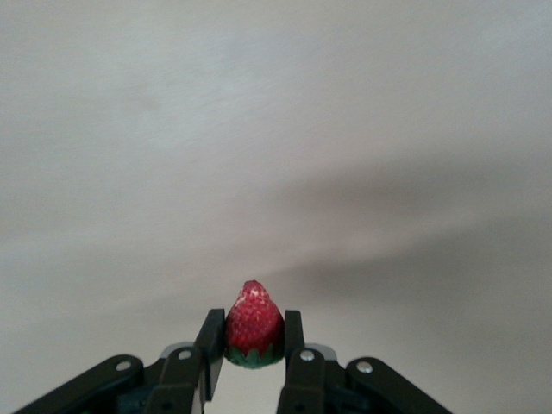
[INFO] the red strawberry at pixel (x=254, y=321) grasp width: 0.025 m
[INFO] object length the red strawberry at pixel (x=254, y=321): 0.038 m
